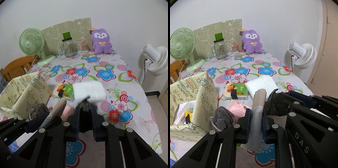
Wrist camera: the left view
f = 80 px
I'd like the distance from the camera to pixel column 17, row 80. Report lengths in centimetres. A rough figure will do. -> 25 centimetres
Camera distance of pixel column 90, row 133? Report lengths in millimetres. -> 155 millimetres
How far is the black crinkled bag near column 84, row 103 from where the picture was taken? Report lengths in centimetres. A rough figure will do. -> 14 centimetres
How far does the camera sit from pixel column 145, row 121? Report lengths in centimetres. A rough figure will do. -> 14 centimetres
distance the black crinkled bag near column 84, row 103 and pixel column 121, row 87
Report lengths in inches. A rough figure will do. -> 6 inches
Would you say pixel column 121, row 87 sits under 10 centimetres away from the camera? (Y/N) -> N
